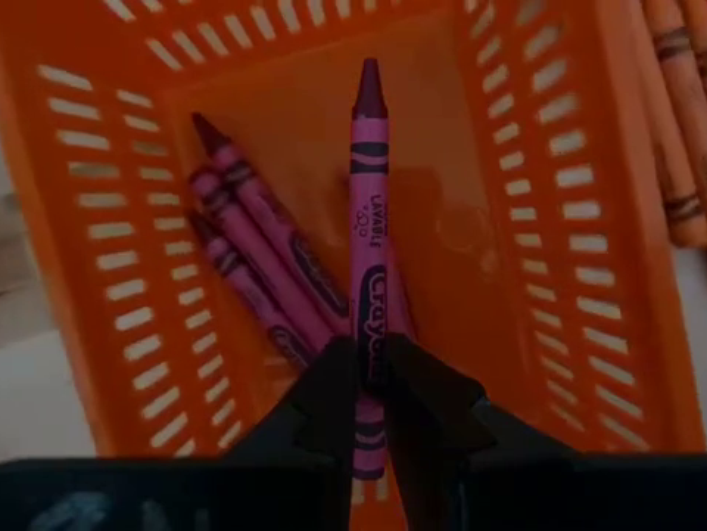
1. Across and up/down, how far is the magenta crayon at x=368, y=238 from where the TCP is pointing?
Left 0.1 cm and up 2.7 cm.
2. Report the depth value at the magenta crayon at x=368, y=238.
10.2 cm.
